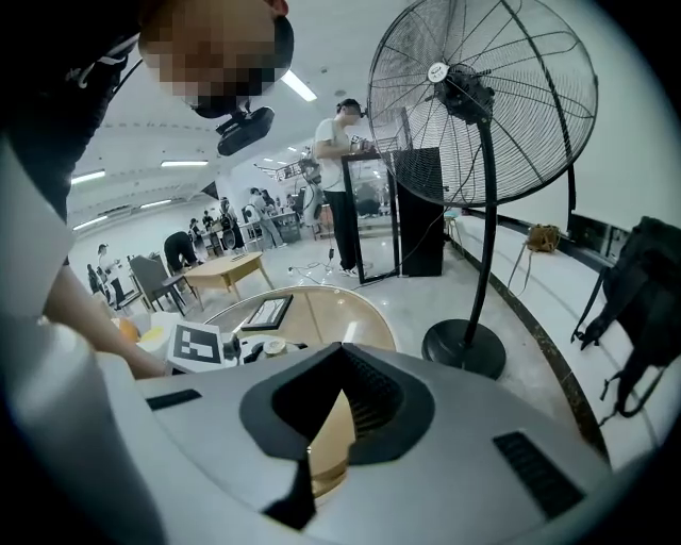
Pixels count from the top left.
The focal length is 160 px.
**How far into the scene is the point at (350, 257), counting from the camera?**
About 1.63 m

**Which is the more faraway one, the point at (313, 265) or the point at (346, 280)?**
The point at (313, 265)

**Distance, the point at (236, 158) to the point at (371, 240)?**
About 5.27 m

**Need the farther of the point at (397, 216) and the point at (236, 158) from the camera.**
The point at (236, 158)

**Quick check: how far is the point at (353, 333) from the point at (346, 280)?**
About 1.22 m

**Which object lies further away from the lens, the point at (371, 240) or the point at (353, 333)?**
The point at (371, 240)

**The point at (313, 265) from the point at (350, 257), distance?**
About 0.75 m

